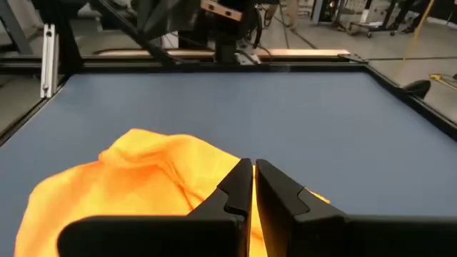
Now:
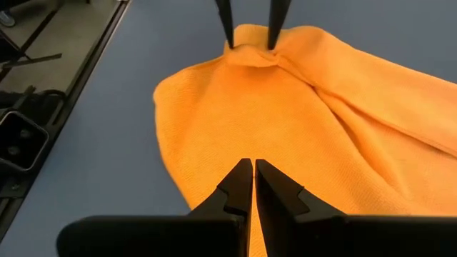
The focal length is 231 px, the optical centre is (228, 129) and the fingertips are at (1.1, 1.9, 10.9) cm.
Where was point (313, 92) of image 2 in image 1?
[180, 191]
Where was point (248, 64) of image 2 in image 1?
[130, 163]
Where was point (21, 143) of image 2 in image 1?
out of view
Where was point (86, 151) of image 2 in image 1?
out of view
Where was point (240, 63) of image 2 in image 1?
[124, 163]
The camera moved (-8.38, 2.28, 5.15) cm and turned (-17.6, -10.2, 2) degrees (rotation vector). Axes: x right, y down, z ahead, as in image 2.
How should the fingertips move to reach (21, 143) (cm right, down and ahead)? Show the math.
Match in image 1: out of view, so can't triangulate
Estimated depth ≈ 22.2 cm
Right of the camera ≈ -20.2 cm
Down from the camera ≈ 1.3 cm
Offset = (right, down, depth) - fingertips = (-20.2, 1.3, 22.2) - (1.1, 1.9, 10.9) = (-21.3, -0.6, 11.3) cm
Between the fingers? no
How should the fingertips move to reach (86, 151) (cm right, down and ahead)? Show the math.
Match in image 1: out of view, so can't triangulate
Estimated depth ≈ 23.8 cm
Right of the camera ≈ -14.8 cm
Down from the camera ≈ 2.3 cm
Offset = (right, down, depth) - fingertips = (-14.8, 2.3, 23.8) - (1.1, 1.9, 10.9) = (-15.9, 0.4, 12.9) cm
Between the fingers? no
